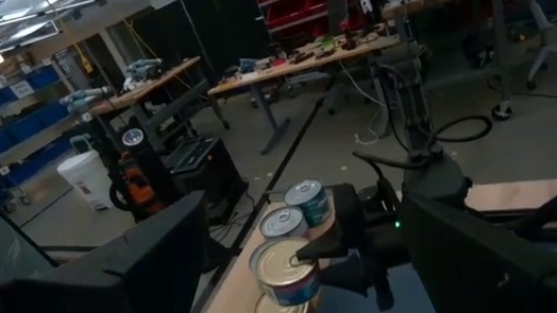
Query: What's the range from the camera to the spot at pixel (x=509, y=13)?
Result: Around 9 ft.
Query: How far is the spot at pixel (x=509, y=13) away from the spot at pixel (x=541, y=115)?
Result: Around 3 ft.
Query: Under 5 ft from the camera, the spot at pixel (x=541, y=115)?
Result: No.
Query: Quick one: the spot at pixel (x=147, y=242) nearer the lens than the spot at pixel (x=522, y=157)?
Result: Yes.
